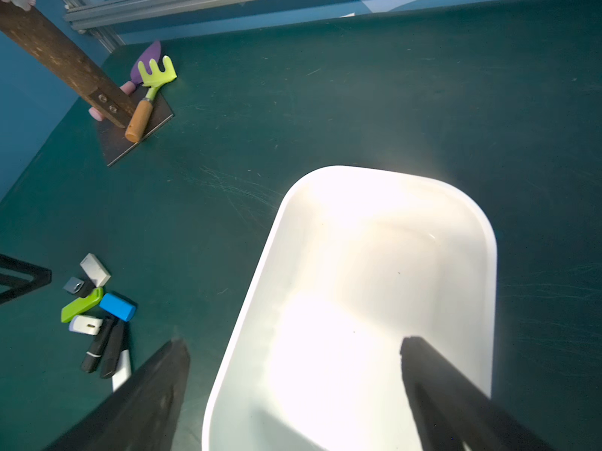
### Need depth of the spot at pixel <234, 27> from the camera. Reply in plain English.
Depth: 20.7 inches.

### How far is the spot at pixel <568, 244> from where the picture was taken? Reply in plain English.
9.2 inches.

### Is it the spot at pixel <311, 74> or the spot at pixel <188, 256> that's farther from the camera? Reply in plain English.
The spot at pixel <311, 74> is more distant.

